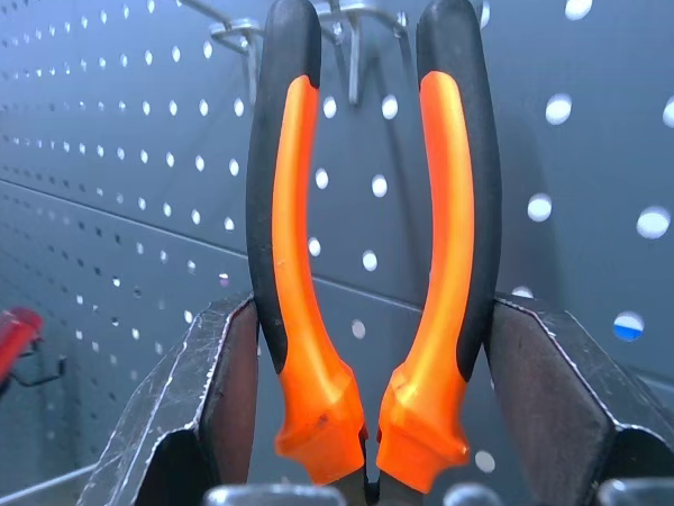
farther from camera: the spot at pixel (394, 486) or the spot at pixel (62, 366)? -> the spot at pixel (62, 366)
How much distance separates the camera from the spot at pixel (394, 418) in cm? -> roughly 8.4 cm
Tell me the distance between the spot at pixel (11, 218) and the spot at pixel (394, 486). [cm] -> roughly 41.8 cm
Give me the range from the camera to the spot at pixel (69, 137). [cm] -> roughly 29.5 cm
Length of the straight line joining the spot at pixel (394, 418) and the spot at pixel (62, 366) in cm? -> roughly 34.3 cm
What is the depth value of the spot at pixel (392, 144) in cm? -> roughly 15.6 cm
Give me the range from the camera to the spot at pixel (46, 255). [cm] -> roughly 33.6 cm
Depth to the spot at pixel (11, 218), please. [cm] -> roughly 37.5 cm
